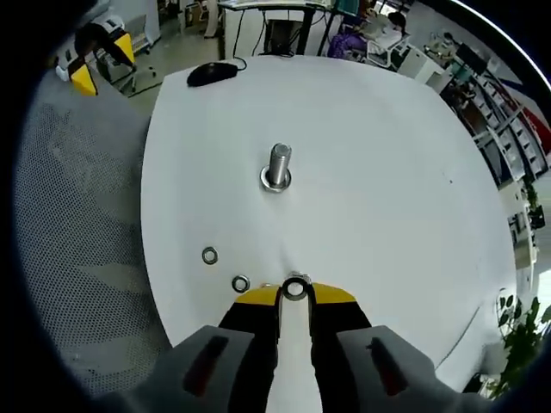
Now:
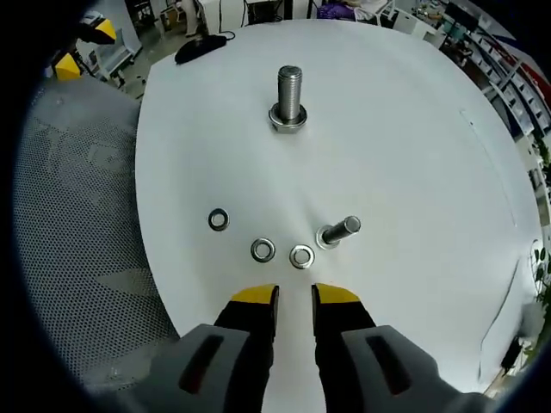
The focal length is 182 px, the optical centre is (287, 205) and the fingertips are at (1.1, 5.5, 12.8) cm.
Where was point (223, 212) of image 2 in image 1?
[214, 250]
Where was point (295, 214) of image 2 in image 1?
[272, 260]
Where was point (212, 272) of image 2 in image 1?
[201, 294]
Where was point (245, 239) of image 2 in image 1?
[228, 274]
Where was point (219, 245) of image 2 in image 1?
[208, 276]
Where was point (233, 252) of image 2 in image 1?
[218, 283]
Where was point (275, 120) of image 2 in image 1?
[264, 181]
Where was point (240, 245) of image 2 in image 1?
[224, 278]
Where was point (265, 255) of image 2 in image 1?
[242, 287]
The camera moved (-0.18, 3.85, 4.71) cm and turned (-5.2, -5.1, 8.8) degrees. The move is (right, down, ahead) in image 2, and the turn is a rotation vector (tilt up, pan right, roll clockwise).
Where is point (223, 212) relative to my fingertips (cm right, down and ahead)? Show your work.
In image 1: (214, 250)
Lens distortion: too large to triangulate
Estimated depth ≈ 15.1 cm
Right of the camera ≈ -5.6 cm
Down from the camera ≈ 0.5 cm
Offset = (right, down, depth) - fingertips = (-5.6, 0.5, 15.1) - (1.1, 5.5, 12.8) = (-6.7, -5.0, 2.3) cm
Is that point where the fingertips would close? no
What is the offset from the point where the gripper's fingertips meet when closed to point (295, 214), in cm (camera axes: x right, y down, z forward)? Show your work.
In image 1: (272, 260)
Lens distortion: too large to triangulate
Estimated depth ≈ 15.2 cm
Right of the camera = (x - centre x) * depth / focal length = (295 - 287) * 15.2 / 182 = 0.7 cm
Down from the camera = (y - centre y) * depth / focal length = (214 - 205) * 15.2 / 182 = 0.8 cm
Offset = (right, down, depth) - fingertips = (0.7, 0.8, 15.2) - (1.1, 5.5, 12.8) = (-0.4, -4.7, 2.4) cm
Is that point where the fingertips would close? no
